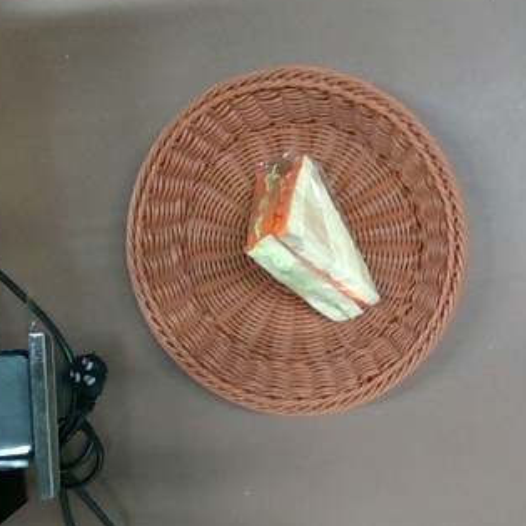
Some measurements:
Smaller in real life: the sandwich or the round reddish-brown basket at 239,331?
sandwich
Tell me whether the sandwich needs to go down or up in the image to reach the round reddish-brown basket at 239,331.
down
